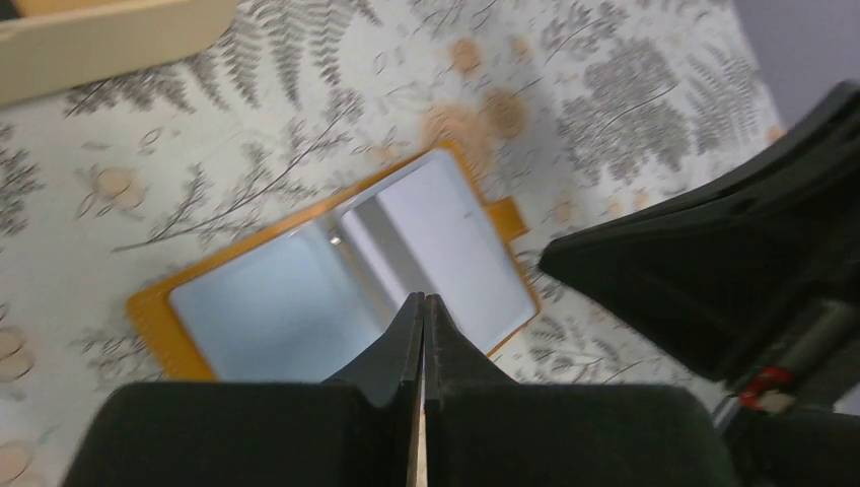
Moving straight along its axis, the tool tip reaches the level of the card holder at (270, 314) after 0.2 inches.
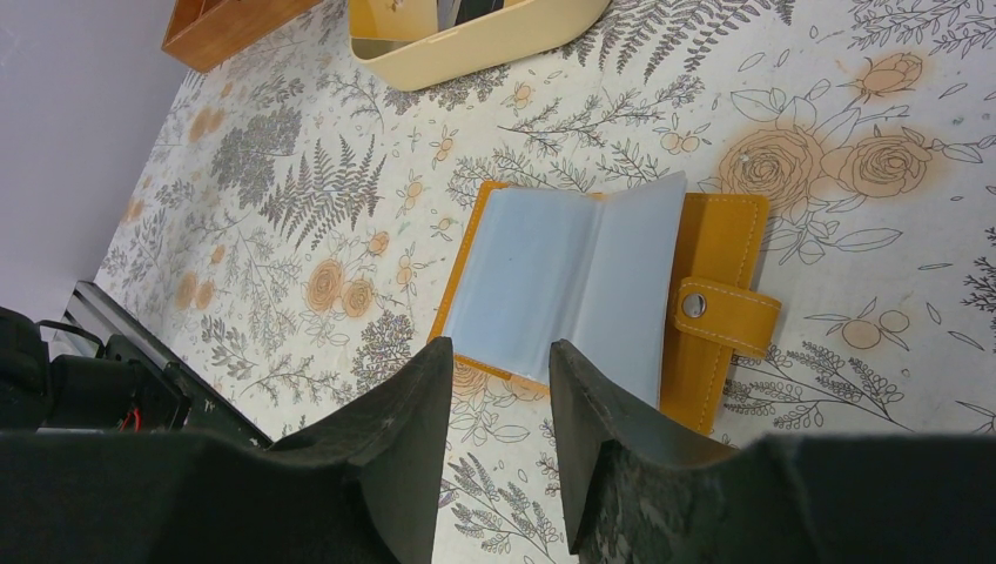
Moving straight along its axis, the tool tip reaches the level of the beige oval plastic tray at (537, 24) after 8.3 inches.
